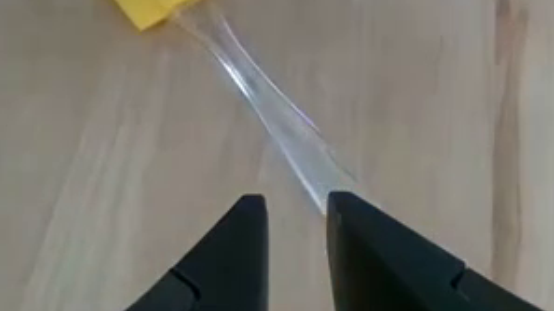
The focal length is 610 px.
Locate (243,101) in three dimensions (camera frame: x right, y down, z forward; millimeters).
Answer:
(-12, -19, 205)

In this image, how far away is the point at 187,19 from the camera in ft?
0.696

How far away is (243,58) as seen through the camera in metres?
0.211

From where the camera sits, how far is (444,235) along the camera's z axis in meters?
0.203

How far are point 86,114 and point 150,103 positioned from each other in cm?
2.1

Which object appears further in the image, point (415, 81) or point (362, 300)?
point (415, 81)

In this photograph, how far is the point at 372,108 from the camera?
214mm

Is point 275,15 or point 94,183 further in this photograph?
point 275,15

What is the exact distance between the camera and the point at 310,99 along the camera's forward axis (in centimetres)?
21.1

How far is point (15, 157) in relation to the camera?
0.599 ft

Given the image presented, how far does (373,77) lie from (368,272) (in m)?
0.143

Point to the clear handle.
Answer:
(269, 103)

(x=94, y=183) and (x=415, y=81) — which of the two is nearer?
(x=94, y=183)

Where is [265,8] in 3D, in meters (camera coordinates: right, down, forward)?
(-0.004, -0.055, 0.220)

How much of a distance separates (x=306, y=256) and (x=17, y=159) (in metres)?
0.094

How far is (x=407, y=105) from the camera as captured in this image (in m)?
0.217

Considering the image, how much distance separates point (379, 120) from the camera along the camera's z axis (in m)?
0.213

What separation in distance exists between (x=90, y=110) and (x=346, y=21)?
3.90 inches
